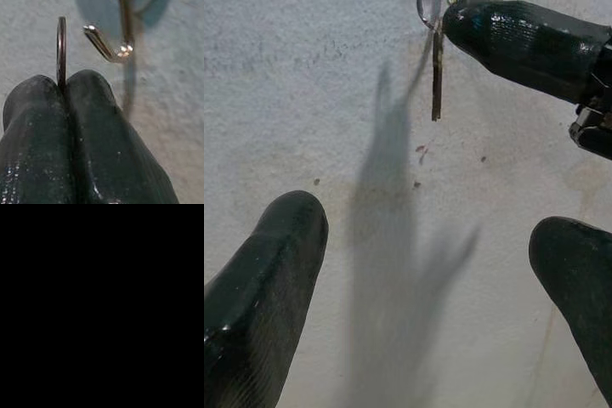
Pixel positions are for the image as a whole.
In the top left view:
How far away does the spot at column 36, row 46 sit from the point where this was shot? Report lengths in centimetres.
Roughly 15.0 centimetres.
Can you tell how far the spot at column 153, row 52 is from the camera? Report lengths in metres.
Roughly 0.119 metres.
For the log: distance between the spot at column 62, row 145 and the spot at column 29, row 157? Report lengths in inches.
Roughly 0.3 inches.
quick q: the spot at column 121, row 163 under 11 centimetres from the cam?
Yes.
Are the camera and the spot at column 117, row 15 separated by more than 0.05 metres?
Yes.
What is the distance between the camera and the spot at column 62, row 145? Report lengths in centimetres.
Roughly 6.7 centimetres.
